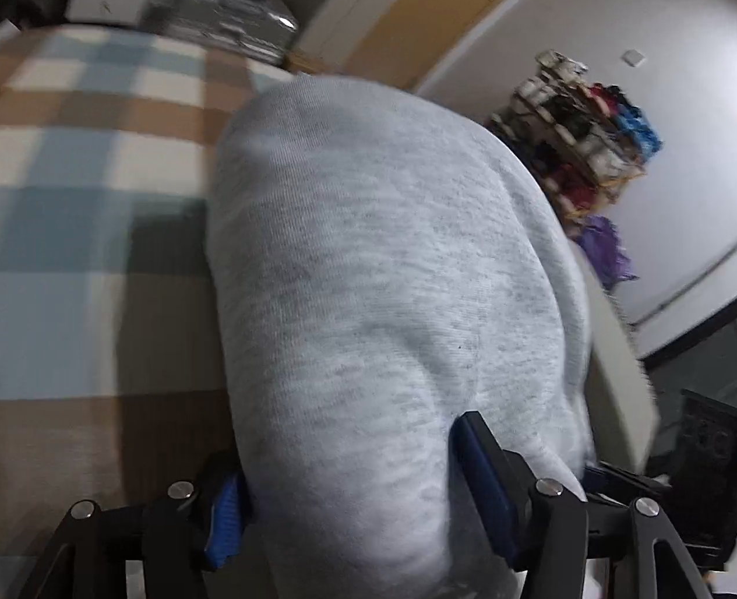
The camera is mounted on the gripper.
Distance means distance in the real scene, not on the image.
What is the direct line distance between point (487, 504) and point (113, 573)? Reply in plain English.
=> Estimated: 3.8 inches.
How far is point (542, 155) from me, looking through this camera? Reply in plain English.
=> I'd say 53.7 inches.
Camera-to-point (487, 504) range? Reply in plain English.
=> Maybe 3.1 inches.
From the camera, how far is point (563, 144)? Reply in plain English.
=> It's 51.9 inches away.
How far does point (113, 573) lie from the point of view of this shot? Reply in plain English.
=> The depth is 1.9 inches.
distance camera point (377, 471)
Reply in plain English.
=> 3.3 inches or so.
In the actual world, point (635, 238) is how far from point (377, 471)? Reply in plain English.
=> Looks like 67.8 inches.
